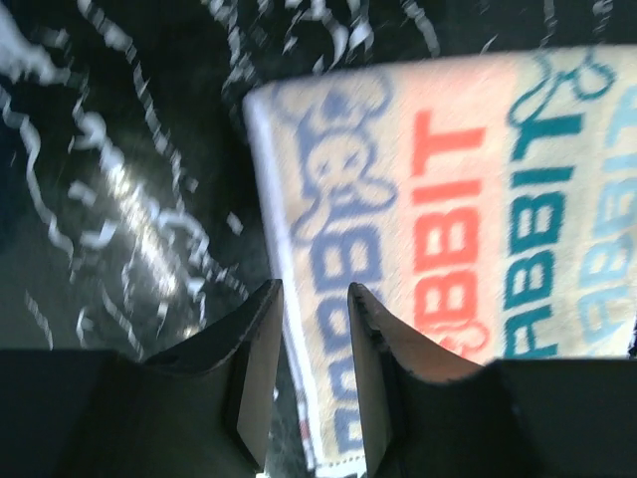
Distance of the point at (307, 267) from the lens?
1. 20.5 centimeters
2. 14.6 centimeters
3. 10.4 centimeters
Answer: 1. 20.5 centimeters
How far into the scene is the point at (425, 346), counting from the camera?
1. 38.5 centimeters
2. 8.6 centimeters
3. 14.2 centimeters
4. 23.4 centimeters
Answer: 2. 8.6 centimeters
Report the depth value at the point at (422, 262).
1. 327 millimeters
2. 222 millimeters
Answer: 2. 222 millimeters
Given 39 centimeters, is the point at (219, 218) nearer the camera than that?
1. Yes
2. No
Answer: 1. Yes
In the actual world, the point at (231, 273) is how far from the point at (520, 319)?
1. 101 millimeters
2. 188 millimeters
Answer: 2. 188 millimeters
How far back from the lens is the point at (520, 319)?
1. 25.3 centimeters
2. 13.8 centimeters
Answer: 1. 25.3 centimeters
